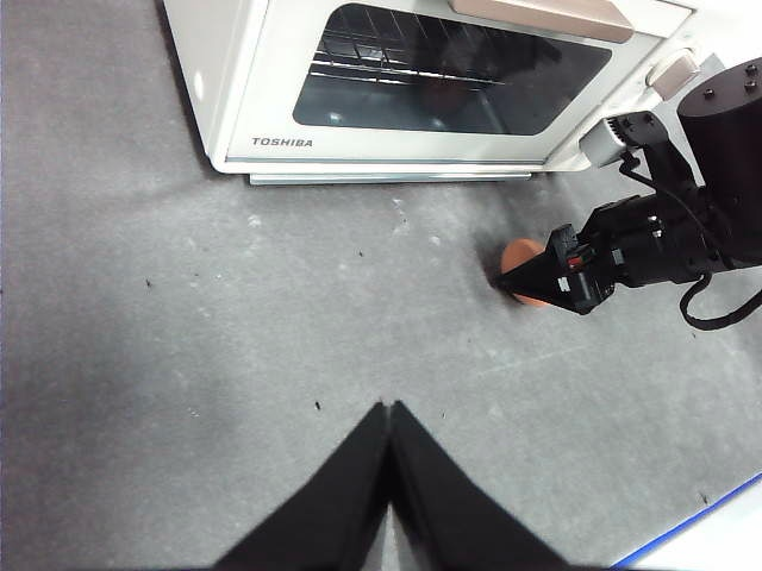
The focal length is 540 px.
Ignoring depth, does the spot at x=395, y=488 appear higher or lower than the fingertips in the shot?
lower

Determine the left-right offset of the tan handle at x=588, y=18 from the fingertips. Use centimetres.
10.8 cm right

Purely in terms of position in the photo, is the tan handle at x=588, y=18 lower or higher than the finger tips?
higher

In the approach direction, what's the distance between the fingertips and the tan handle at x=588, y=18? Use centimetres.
about 22.5 cm

